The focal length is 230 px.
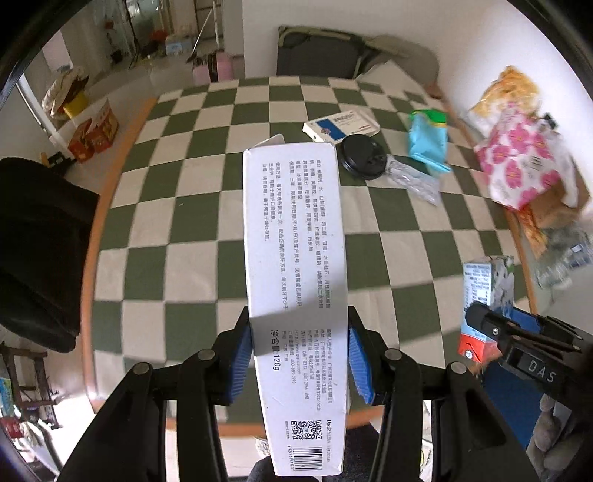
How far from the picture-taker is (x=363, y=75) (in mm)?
865

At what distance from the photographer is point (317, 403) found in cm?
11.1

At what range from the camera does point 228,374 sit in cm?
7.2

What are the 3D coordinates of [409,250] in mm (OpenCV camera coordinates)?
(184, -3, 340)

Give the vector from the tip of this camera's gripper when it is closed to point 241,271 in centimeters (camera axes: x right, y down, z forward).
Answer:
(-7.7, -0.8, 17.7)

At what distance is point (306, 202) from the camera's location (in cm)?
11.6

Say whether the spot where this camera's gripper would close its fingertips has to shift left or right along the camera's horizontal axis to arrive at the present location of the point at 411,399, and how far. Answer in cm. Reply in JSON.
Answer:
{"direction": "right", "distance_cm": 3.6}

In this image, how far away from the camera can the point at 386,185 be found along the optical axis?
1.245ft

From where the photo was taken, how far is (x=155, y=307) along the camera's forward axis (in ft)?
0.909

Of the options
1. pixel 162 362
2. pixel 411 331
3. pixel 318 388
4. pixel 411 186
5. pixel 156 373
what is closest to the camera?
pixel 156 373

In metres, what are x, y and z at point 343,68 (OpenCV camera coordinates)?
(0.235, -0.932, 0.865)

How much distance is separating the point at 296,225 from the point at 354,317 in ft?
0.190

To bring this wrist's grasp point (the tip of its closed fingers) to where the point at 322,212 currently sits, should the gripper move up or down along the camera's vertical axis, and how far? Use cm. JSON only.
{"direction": "up", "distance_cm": 5.5}

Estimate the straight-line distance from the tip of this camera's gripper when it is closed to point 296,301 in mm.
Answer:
21

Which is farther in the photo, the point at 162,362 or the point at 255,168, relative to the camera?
the point at 162,362

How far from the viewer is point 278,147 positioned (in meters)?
0.118

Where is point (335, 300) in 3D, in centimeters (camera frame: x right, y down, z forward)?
(1.9, 2.5, 11.3)

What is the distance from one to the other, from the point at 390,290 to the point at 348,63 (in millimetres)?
1136

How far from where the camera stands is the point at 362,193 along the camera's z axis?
36.8cm

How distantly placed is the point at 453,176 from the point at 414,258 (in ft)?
0.875

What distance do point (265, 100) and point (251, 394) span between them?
0.575 metres

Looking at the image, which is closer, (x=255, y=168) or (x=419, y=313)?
(x=255, y=168)

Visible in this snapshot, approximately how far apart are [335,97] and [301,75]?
0.723m

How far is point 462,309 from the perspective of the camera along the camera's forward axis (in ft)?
1.015

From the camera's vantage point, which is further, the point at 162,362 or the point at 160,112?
the point at 160,112

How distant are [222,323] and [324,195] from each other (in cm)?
23.5

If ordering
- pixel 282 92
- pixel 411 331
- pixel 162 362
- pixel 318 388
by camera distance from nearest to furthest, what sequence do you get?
pixel 318 388, pixel 162 362, pixel 411 331, pixel 282 92
